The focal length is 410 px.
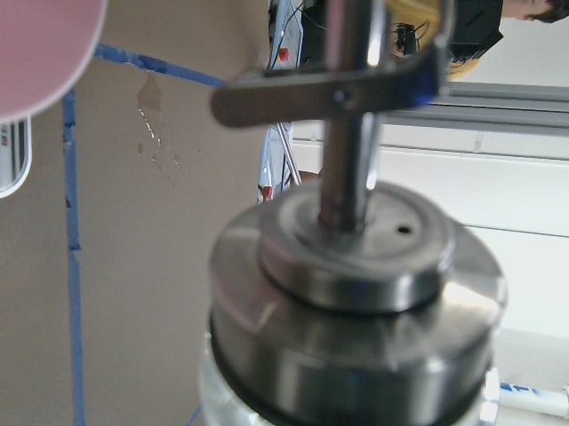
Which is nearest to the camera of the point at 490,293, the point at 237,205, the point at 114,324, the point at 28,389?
the point at 490,293

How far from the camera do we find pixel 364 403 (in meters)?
0.10

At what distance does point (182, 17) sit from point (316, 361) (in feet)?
1.17

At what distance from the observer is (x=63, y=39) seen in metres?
0.09

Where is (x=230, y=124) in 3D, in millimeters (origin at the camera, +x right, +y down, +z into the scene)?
(-16, -25, 118)

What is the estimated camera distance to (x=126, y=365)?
345mm

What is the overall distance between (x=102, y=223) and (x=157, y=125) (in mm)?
101

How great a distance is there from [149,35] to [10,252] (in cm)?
19.5

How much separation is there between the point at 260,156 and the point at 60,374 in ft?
1.43

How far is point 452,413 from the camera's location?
0.368 ft

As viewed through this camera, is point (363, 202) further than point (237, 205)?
No

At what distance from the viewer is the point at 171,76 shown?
362 mm

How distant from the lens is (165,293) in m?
0.40

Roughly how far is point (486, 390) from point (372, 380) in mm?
49

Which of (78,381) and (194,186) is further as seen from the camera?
(194,186)

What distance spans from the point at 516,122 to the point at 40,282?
54.7 centimetres

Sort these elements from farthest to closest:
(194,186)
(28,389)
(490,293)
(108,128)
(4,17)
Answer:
(194,186) > (108,128) > (28,389) > (490,293) > (4,17)

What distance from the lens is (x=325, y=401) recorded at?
10.5cm

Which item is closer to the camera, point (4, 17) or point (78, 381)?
point (4, 17)

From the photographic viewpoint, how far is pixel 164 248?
1.262 ft

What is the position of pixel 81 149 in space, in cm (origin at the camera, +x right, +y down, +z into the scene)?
(-13.1, -4.0, 26.4)

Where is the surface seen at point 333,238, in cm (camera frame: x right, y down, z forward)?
(1.4, 0.8, 12.2)

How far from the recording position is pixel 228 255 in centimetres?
13.4
